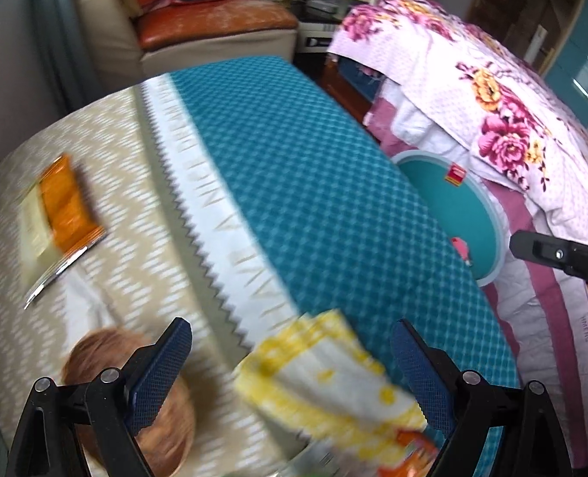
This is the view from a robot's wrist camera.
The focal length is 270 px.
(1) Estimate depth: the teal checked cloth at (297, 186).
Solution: The teal checked cloth at (297, 186) sits about 9.7 inches away.
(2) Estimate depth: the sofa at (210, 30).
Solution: The sofa at (210, 30) sits about 28.6 inches away.
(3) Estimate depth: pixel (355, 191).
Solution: Pixel (355, 191) sits about 10.0 inches away.
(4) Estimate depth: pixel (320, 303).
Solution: Pixel (320, 303) sits about 7.7 inches away.
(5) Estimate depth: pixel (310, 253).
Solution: Pixel (310, 253) sits about 8.4 inches away.
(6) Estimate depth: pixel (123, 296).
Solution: Pixel (123, 296) sits about 6.9 inches away.
